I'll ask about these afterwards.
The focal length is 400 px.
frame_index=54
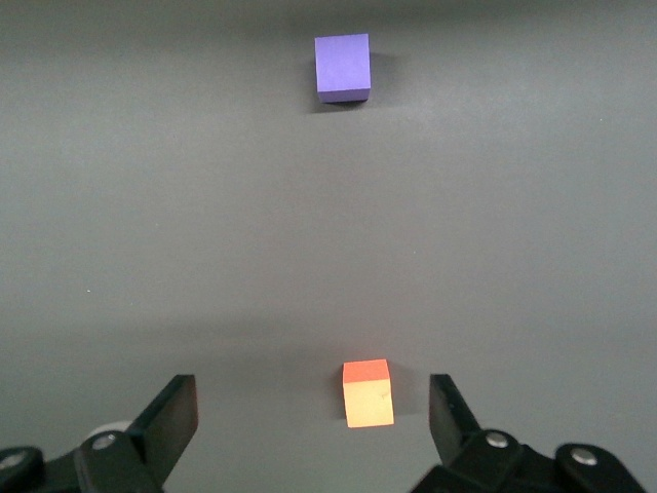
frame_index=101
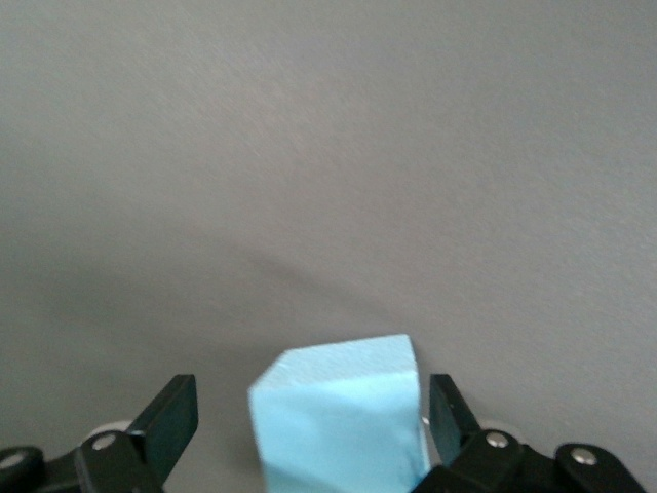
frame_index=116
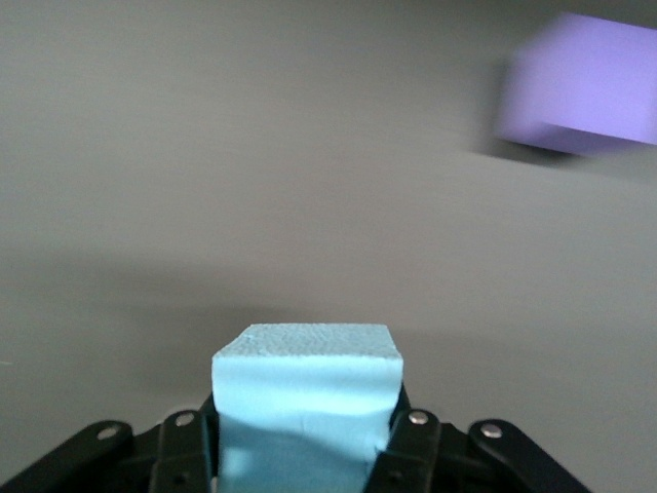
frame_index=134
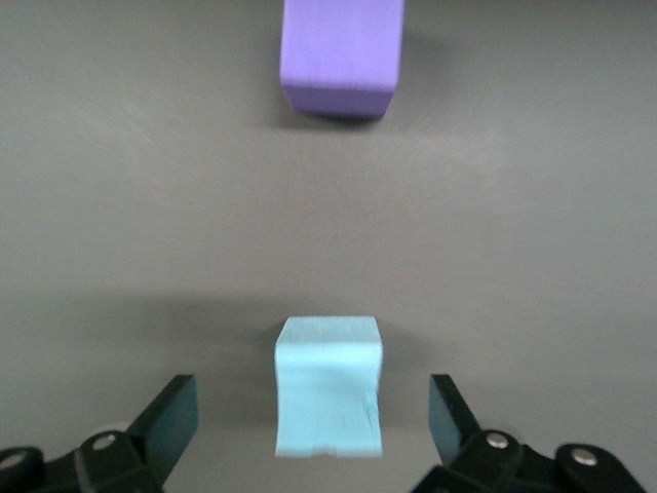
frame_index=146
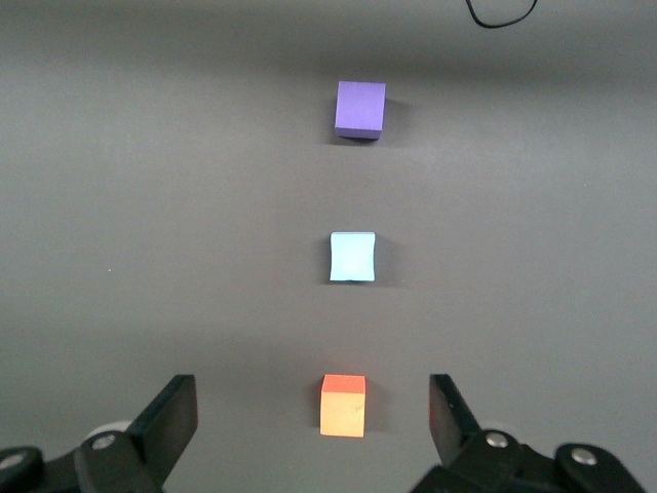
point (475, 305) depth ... 0.590 metres
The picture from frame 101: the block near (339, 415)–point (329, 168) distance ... 0.115 metres
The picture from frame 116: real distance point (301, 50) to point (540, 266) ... 0.238 metres
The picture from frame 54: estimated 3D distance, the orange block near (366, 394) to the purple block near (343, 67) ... 0.407 metres
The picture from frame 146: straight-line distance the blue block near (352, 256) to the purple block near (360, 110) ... 0.200 metres
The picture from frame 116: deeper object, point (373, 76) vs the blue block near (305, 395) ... Point (373, 76)
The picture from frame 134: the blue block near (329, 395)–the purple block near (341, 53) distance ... 0.176 metres
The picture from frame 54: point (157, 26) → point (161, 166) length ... 0.182 metres
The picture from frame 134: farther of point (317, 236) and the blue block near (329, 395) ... Point (317, 236)
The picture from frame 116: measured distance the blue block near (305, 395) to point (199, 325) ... 0.204 metres
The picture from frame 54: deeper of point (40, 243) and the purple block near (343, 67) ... Point (40, 243)
